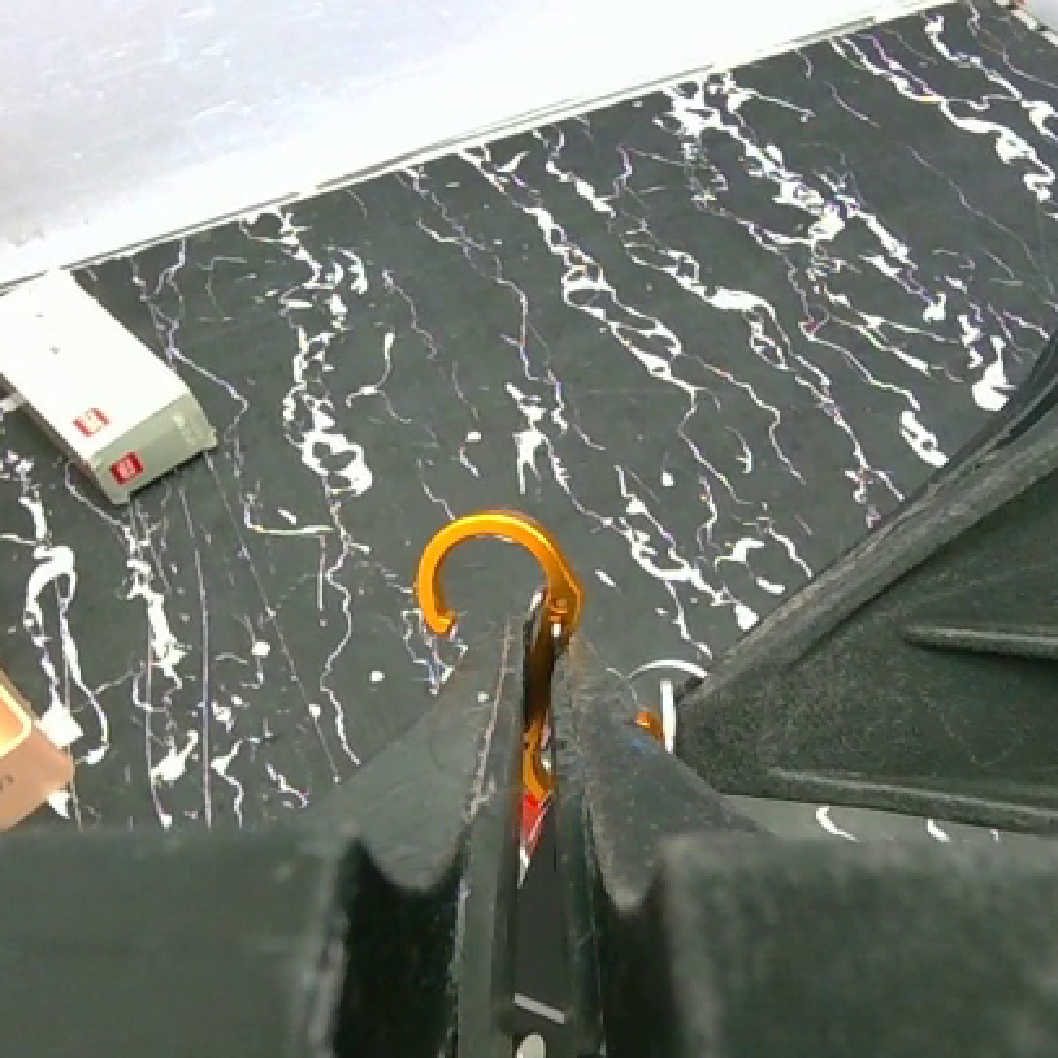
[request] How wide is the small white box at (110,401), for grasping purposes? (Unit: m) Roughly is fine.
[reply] 0.05 m
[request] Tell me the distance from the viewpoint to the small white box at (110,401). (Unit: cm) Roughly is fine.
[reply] 43 cm
